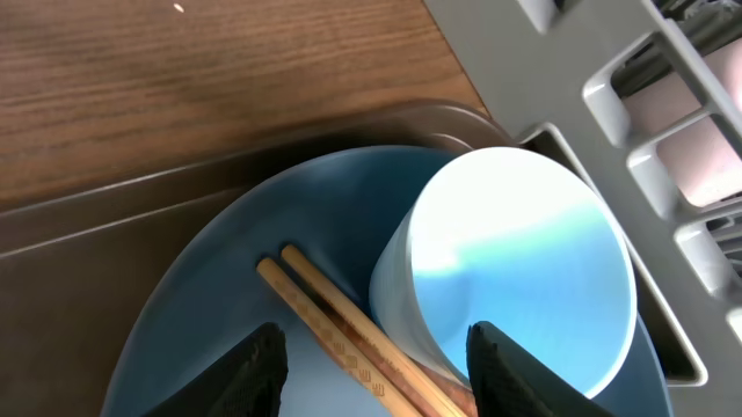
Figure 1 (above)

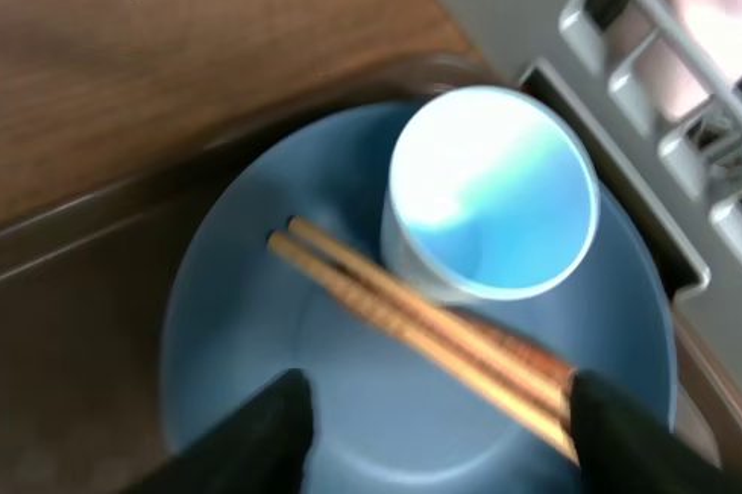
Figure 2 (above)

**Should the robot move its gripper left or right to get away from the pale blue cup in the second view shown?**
Left.

